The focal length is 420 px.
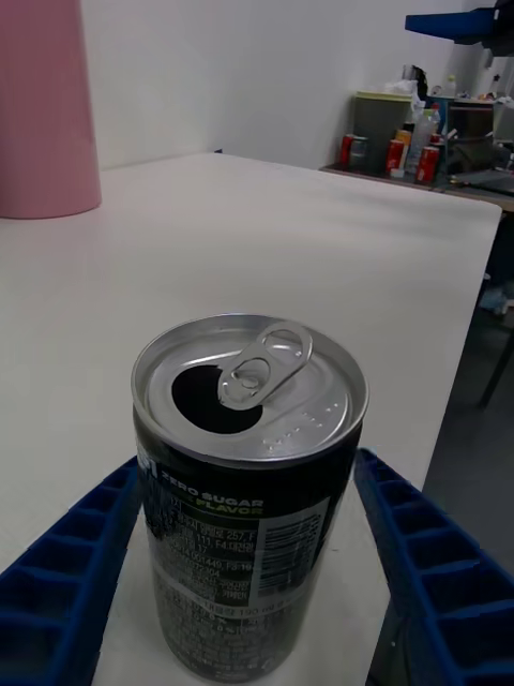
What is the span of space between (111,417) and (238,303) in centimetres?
15.4

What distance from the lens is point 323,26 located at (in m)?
1.16

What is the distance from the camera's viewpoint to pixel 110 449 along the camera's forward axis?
20.7cm

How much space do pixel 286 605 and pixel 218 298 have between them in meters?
0.27

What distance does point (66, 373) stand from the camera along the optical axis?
0.26 m

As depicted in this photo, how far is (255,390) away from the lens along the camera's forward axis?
0.314 feet

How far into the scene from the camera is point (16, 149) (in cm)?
44.2

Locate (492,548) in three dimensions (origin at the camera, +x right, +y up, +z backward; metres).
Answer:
(0.638, -0.547, -1.124)

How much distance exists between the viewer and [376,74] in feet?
5.27

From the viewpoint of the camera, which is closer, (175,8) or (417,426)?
(417,426)

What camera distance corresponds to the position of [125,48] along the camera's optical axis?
660 mm

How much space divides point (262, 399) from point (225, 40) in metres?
0.98

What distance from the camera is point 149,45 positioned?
27.33 inches

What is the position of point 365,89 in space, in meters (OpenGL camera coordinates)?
(0.410, 0.949, -1.551)

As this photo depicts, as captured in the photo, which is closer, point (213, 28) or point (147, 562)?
point (147, 562)

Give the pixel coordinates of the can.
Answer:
(247, 483)

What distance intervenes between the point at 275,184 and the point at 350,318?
18.00 inches

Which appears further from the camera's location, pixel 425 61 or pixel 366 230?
pixel 425 61
